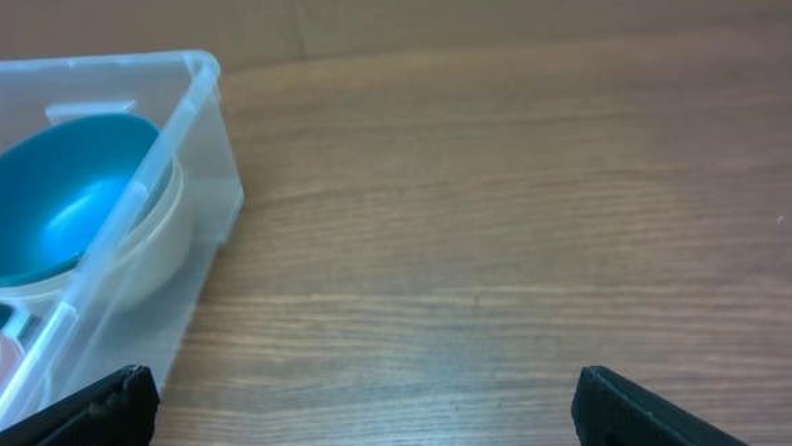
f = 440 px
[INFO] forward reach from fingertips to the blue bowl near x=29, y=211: 26.4 cm
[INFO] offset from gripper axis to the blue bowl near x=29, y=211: left 27.6 cm and down 6.5 cm
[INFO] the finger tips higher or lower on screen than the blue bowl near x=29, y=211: lower
